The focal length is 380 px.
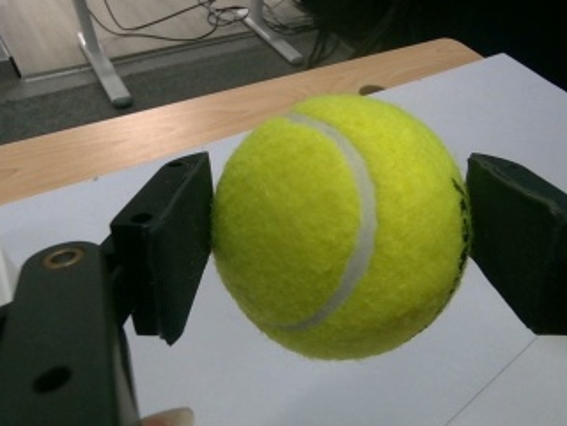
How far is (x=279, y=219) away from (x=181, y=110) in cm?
39.1

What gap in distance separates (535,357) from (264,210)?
27.4 cm

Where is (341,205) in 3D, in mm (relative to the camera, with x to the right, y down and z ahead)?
(12, -2, 80)

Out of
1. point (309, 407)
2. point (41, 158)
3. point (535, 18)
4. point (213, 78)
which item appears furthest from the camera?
point (213, 78)

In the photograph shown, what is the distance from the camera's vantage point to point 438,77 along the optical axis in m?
0.513

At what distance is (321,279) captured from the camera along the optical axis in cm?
8.3

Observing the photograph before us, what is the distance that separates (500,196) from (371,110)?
3.8 centimetres

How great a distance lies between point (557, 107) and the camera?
1.604ft

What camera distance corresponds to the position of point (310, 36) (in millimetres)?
2030

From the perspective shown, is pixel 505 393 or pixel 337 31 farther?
pixel 337 31

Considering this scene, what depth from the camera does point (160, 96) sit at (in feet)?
5.041

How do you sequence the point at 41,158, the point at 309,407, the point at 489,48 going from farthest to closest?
the point at 489,48 → the point at 41,158 → the point at 309,407

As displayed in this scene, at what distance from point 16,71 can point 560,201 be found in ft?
6.114

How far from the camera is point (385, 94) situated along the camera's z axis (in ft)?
1.534

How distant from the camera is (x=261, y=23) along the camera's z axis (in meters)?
1.969

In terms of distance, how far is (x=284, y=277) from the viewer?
3.47 inches

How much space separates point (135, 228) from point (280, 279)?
3.3 cm

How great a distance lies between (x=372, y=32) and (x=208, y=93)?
73.0 cm

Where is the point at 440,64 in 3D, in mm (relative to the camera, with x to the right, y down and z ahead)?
(244, -231, 578)

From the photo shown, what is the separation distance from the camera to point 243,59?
1.803 meters

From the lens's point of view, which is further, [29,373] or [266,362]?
[266,362]

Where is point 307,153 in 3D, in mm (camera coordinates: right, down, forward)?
(5, -13, 85)
